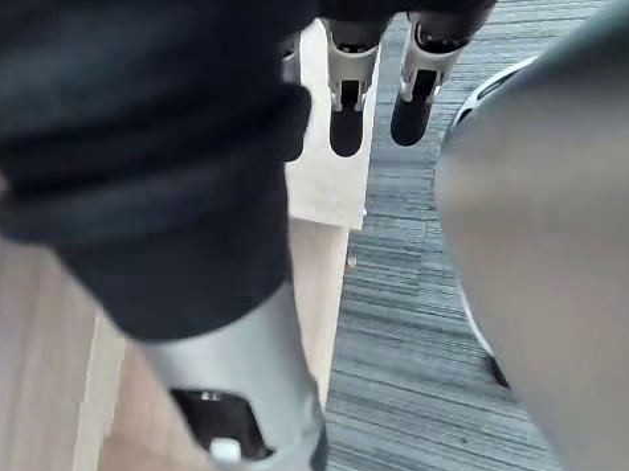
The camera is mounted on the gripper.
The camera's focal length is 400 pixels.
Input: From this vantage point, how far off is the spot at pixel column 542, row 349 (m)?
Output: about 0.117 meters
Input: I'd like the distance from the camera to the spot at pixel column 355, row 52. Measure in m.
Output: about 0.138 meters
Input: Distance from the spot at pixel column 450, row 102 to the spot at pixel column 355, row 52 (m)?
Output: about 0.508 meters
